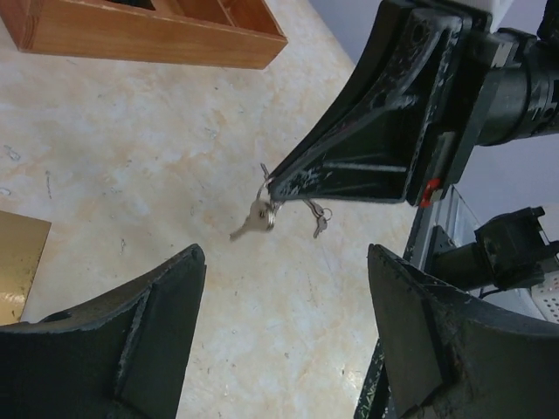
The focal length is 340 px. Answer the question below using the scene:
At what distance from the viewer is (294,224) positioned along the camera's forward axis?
340mm

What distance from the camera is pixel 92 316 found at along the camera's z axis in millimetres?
74

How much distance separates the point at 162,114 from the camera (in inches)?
11.19

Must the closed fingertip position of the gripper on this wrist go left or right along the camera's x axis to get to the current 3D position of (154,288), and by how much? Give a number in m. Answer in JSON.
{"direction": "left", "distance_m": 0.037}

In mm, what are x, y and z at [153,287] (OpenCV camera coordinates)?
(-37, 22, 96)

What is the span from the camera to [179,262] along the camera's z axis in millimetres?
119

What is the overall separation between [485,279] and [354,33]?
0.494 m

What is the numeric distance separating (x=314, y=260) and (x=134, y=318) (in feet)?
0.871

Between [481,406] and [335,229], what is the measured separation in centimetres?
32.0

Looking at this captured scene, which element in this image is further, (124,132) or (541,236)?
(541,236)

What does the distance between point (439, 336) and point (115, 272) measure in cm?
19.1

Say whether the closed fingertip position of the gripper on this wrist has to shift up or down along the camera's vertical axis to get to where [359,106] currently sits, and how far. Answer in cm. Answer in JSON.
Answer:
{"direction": "up", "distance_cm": 7.3}

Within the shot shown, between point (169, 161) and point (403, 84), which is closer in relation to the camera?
point (403, 84)

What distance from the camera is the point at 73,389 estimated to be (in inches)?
2.42

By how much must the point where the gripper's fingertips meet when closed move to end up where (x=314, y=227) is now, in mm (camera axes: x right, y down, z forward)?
(31, -1, 211)

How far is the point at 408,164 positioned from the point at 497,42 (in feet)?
0.225

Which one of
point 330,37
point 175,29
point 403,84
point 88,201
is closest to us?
point 403,84

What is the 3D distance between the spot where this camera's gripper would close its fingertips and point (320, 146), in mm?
66

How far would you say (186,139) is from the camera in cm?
29.1

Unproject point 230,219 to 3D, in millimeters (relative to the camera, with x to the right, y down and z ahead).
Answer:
(-45, 8, 287)

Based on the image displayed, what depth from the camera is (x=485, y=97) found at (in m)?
0.159

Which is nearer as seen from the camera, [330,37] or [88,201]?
[88,201]

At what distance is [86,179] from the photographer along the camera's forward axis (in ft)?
0.721

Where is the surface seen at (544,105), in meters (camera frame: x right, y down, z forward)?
(0.143, -0.058, 0.185)

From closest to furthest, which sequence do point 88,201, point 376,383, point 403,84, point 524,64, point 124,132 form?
point 403,84 → point 524,64 → point 88,201 → point 124,132 → point 376,383

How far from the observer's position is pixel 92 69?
0.256m

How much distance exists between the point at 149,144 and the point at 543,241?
435 millimetres
